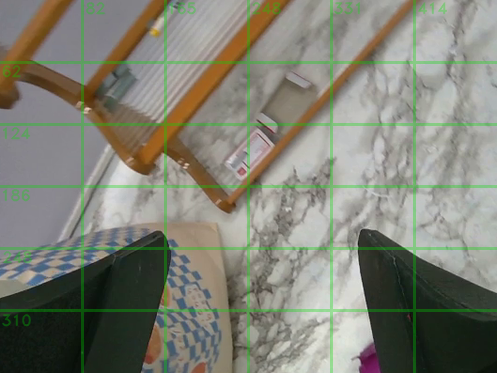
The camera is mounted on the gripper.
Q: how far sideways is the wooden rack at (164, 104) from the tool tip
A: left 11.4 cm
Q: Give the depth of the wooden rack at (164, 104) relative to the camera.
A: 39.1 cm
